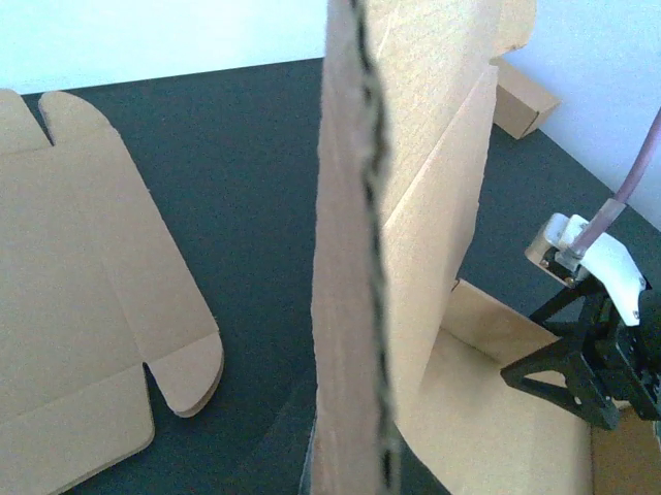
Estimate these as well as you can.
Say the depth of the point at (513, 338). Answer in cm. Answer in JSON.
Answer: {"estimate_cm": 36.0}
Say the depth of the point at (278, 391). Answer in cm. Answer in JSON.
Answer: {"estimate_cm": 32.4}
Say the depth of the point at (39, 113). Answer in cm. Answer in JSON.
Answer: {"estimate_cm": 41.1}
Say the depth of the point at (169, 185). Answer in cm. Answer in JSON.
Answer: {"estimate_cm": 41.9}
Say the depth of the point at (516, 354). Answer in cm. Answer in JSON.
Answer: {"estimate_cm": 37.1}
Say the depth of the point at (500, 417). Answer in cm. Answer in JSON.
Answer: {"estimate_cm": 35.6}
